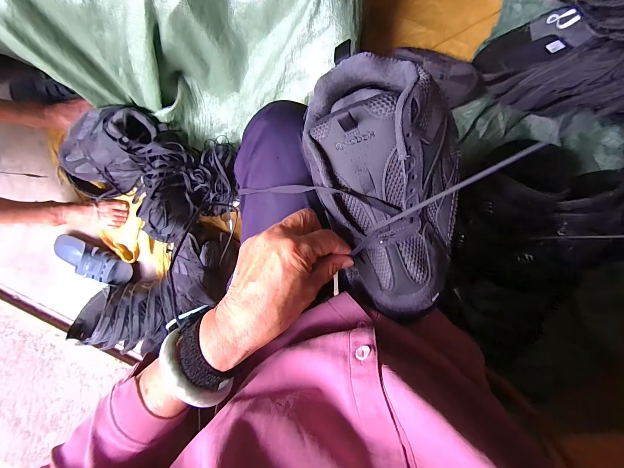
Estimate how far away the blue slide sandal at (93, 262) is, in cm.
80.0
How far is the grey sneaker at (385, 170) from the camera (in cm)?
28.0
